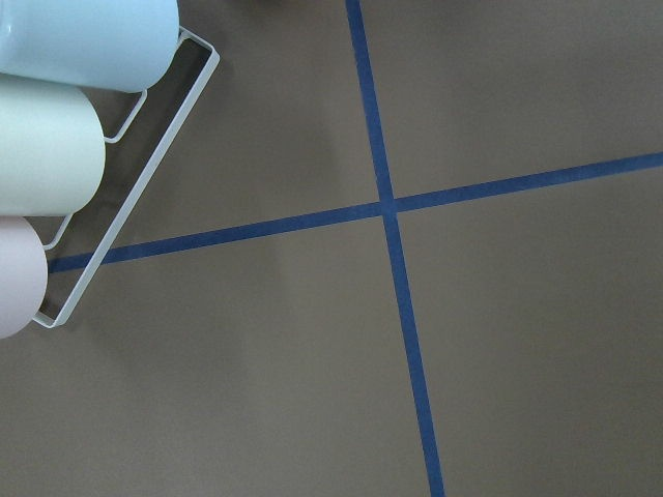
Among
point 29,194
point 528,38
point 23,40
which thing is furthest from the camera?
point 528,38

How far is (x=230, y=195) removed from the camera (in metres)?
0.337

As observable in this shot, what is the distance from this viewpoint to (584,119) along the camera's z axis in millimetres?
329

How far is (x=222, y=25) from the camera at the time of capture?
335 mm

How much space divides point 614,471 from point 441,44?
319 mm

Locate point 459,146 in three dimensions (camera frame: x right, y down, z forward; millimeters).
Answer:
(88, -72, 332)

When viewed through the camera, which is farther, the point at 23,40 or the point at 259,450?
the point at 259,450

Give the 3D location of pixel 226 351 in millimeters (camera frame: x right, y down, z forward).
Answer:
(-74, 70, 339)

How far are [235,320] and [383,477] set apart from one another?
5.96 inches

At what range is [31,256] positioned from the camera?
245 millimetres

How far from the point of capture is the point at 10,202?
0.224 meters

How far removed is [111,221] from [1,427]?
170 mm

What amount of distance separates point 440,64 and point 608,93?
11.6 centimetres

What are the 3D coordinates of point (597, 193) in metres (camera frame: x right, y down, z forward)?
(0.182, -0.040, 0.330)

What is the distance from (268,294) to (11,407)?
203 mm

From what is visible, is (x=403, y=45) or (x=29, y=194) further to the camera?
(x=403, y=45)

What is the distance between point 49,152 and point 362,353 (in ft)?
0.731

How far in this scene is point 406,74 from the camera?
1.089 ft

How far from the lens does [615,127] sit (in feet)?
1.078

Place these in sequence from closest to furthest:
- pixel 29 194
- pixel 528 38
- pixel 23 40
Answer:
pixel 23 40 < pixel 29 194 < pixel 528 38

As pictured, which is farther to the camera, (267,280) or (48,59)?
(267,280)

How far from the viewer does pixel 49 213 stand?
247mm

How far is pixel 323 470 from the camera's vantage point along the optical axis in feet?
1.110
